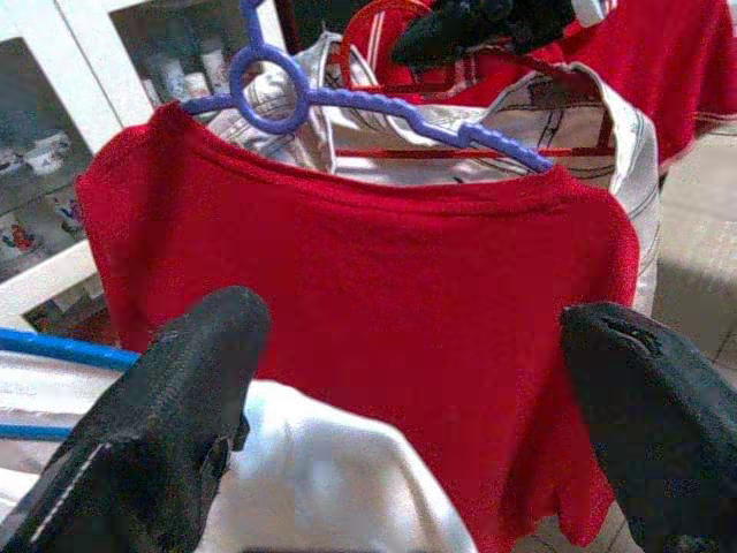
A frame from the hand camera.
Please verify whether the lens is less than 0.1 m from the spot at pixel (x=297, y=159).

no

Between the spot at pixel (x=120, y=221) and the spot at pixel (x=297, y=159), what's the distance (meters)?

0.118 m

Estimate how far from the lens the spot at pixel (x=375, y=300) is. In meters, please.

0.267 m

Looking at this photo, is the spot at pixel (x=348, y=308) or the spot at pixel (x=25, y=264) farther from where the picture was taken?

the spot at pixel (x=25, y=264)

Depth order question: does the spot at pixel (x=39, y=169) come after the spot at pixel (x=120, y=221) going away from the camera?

yes

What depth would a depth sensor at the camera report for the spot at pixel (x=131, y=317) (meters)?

0.324 m

